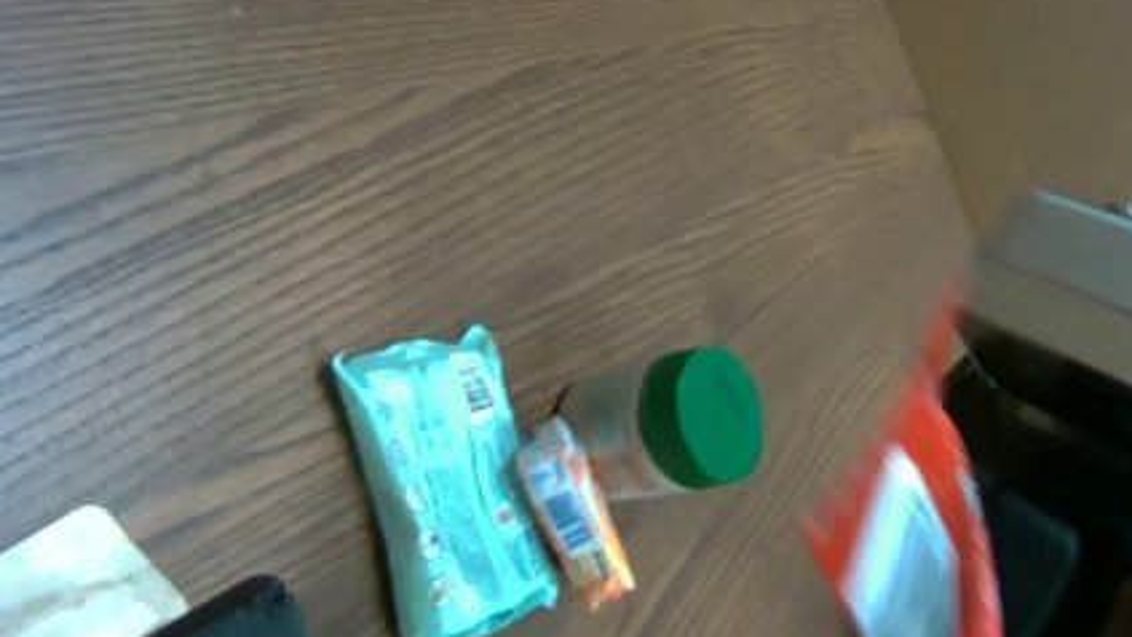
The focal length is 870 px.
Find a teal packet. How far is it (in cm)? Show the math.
Location: (421, 389)
Opposite edges: (412, 342), (485, 635)
Apparent size = sqrt((485 - 412)^2 + (635 - 342)^2) = 302 px
True size: about 12.6 cm
Distance = focal length * true size / apparent size = 870 * 12.6 / 302 = 36.3 cm
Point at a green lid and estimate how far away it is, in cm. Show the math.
Location: (699, 402)
Opposite edges: (687, 352), (714, 486)
Apparent size = sqrt((714 - 687)^2 + (486 - 352)^2) = 137 px
True size: about 6.2 cm
Distance = focal length * true size / apparent size = 870 * 6.2 / 137 = 39.4 cm
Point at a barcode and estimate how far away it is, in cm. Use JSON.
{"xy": [563, 504], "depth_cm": 37.2}
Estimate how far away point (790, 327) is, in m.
0.639
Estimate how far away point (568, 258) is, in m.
0.475
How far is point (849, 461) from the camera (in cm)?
66.0
